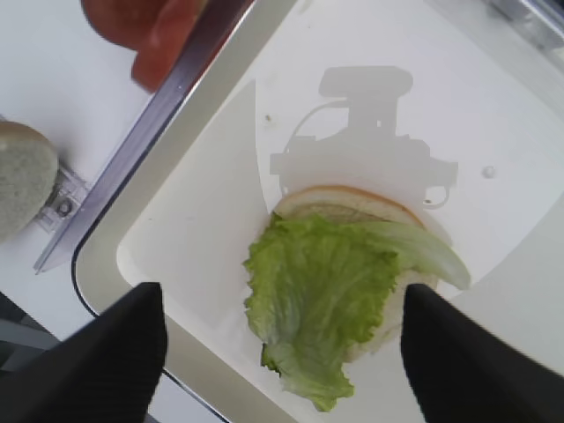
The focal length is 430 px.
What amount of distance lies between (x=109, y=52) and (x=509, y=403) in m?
0.218

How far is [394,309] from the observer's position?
0.677 feet

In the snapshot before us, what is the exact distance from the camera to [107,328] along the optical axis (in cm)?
9.1

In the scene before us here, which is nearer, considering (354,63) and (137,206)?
(354,63)

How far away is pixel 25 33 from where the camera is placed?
220 mm

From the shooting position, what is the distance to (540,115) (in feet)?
0.613

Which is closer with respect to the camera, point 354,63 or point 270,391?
point 354,63

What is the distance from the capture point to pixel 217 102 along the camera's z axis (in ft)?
0.681

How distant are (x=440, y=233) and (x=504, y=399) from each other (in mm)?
146

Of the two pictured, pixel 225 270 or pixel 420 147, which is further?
pixel 225 270

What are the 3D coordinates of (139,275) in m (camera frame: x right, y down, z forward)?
(-0.082, 0.044, 0.245)

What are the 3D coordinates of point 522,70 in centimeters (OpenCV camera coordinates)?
(10.1, -5.4, 18.4)

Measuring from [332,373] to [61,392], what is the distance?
0.146 meters

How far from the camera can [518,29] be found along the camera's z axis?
0.180m

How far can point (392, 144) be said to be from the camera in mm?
201

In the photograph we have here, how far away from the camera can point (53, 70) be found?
8.75 inches

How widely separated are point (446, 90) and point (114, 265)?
7.68 inches

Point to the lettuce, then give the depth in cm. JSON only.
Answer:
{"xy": [321, 294], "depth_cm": 18.3}
